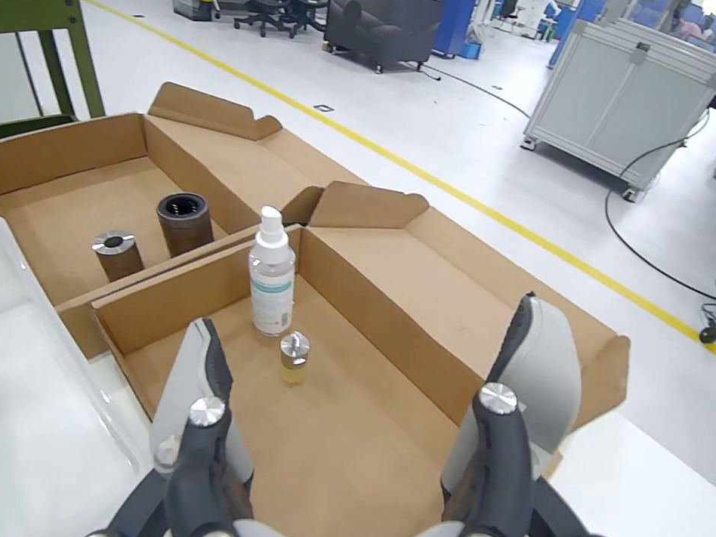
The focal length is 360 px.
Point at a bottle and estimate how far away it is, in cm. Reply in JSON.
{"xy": [271, 285], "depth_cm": 31.8}
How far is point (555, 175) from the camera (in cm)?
254.6
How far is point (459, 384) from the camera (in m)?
0.325
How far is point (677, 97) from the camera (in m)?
2.037
